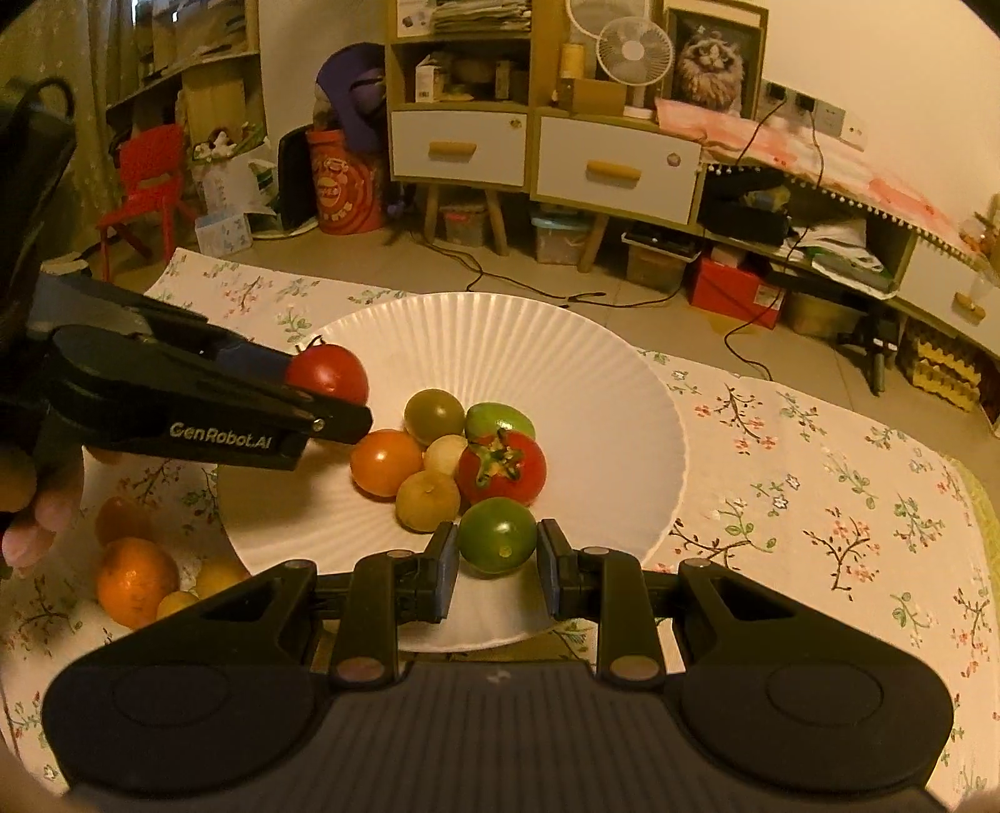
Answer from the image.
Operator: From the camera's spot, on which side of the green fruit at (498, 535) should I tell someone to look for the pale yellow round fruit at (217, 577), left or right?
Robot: Left
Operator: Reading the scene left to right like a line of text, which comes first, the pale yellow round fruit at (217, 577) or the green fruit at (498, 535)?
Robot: The pale yellow round fruit
